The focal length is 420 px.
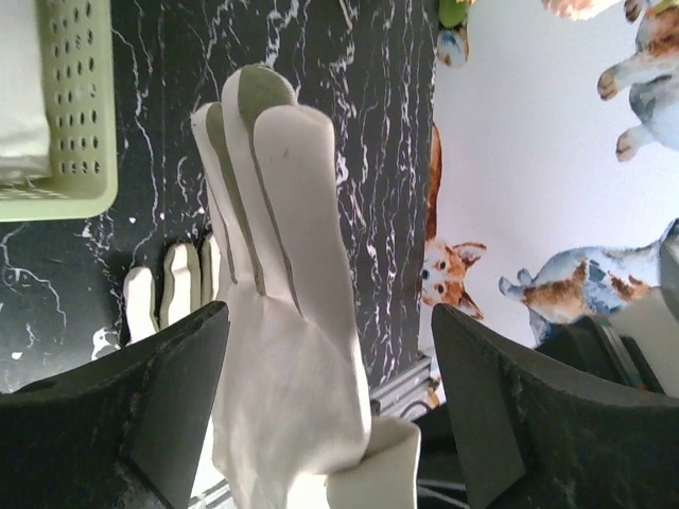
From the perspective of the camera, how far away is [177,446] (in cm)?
10.1

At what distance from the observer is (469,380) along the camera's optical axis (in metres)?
0.108

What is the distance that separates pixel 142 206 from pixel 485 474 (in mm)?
330

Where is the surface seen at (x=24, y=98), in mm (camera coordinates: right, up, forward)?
(-177, 93, 238)

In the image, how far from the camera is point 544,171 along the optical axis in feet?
2.293

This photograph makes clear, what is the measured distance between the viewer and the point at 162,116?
0.351 meters

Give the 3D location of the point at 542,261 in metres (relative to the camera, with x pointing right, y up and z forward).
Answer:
(0.364, -0.005, 0.713)

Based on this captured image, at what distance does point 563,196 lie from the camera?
0.685m

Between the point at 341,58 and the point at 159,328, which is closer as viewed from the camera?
the point at 159,328

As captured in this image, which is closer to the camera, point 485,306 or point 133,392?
point 133,392

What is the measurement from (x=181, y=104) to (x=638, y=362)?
36.7 centimetres

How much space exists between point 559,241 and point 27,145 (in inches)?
28.46

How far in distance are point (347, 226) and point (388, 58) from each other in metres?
0.258

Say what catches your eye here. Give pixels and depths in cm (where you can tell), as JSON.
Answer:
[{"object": "storage basket", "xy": [85, 127], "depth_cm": 25.3}, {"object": "hanging glove", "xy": [281, 265]}]

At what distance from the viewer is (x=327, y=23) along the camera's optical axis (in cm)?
49.4

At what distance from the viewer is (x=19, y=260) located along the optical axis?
0.284 metres

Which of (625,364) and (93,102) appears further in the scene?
(93,102)

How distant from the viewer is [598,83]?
2.100 ft
